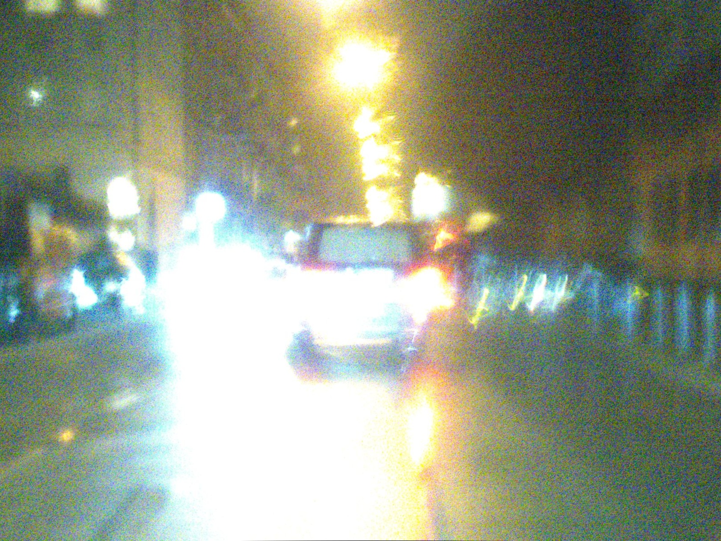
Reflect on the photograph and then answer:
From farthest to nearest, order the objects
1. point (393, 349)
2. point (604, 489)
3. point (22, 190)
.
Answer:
point (22, 190), point (393, 349), point (604, 489)

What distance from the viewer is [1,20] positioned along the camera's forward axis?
51108 mm

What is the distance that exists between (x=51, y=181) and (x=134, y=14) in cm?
673

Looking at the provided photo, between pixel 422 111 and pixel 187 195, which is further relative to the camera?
pixel 187 195

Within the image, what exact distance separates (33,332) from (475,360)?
7.40 m

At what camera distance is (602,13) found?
150 ft

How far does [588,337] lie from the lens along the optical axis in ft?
81.9

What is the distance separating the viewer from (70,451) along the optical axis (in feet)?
37.6

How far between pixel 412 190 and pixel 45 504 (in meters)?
27.4

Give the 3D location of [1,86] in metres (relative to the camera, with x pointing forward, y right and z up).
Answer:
(51.17, -11.91, 6.06)

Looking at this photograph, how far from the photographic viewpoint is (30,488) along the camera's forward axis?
9819 millimetres

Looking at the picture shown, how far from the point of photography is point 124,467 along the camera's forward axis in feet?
34.7

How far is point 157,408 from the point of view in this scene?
1461cm

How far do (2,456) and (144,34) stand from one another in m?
43.0

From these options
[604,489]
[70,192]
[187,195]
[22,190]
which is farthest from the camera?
[187,195]

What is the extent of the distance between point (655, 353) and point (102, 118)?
3288 cm

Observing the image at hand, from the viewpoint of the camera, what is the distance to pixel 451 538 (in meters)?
8.17

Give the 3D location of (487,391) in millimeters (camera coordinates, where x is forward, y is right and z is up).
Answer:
(16937, 1395, -1320)

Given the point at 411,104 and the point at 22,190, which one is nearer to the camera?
the point at 411,104

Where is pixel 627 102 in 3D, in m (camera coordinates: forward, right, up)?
(45.34, 7.85, 4.91)

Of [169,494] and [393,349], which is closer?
[169,494]

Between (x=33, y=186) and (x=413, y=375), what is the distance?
96.7 feet

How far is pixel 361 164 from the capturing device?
36103 millimetres
